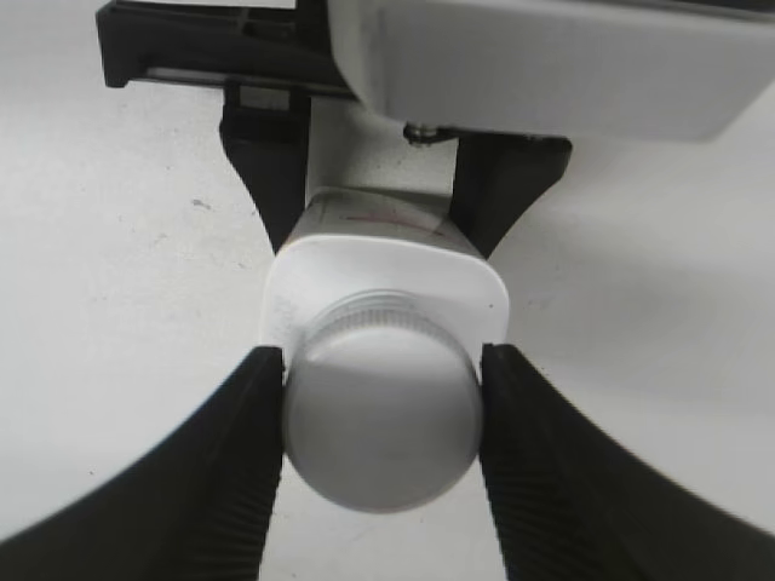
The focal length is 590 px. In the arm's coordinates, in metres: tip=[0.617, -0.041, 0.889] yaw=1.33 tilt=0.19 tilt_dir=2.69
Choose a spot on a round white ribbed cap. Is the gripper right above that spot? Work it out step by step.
Round white ribbed cap: pixel (382, 409)
Where the gripper would land: (384, 393)
Offset right in the picture ≈ -0.001 m
Offset up in the picture ≈ 0.002 m
Picture right, in the arm's axes = (cos(yaw), sin(yaw)) = (cos(1.33), sin(1.33)) = (0.238, 0.971)
Picture up, in the arm's axes = (-sin(yaw), cos(yaw)) = (-0.971, 0.238)
Move = offset right × picture right + offset up × picture up = -0.001 × (0.238, 0.971) + 0.002 × (-0.971, 0.238) = (-0.002, 0.000) m
Goal = tip + move = (0.617, -0.041) + (-0.002, 0.000) = (0.615, -0.041) m
Distance to move = √((-0.002)² + 0.000²) = 0.002 m
Lined up (within 0.02 m)? 0.002 < 0.02, so yes
